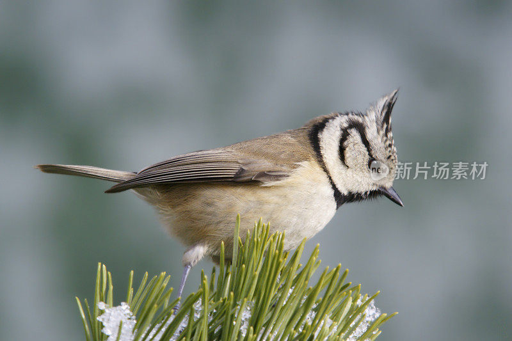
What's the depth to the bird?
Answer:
about 21.1 cm
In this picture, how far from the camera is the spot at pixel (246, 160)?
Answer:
about 22.3 cm
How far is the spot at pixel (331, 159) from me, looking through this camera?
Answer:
about 22.6 cm
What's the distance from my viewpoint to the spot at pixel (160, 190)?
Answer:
about 23.1 cm
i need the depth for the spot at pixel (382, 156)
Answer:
about 22.6 cm
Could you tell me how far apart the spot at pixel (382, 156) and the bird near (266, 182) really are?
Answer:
about 4.1 cm
